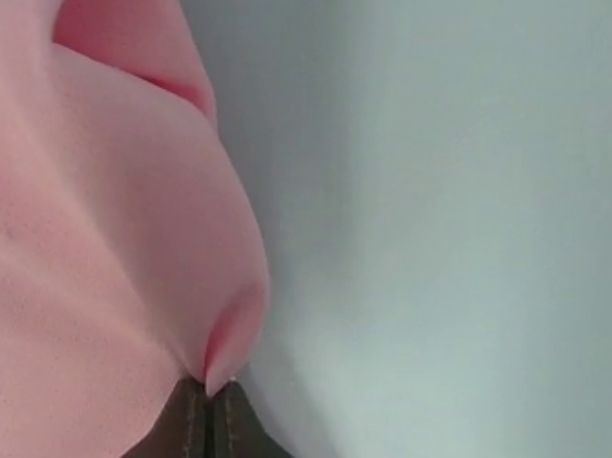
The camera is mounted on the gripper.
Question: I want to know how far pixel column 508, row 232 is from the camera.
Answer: I'd estimate 0.150 m.

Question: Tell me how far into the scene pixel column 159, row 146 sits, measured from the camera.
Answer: Around 0.136 m.

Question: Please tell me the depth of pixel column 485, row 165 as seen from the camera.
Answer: Estimated at 0.143 m.

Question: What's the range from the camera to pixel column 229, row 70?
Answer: I'd say 0.135 m.

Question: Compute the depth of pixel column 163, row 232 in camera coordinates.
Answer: Approximately 0.143 m.

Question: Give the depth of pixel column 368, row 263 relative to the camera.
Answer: 0.156 m.

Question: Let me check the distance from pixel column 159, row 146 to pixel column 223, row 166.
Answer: They're about 0.013 m apart.

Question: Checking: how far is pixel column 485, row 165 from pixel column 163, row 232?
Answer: It comes to 0.064 m.

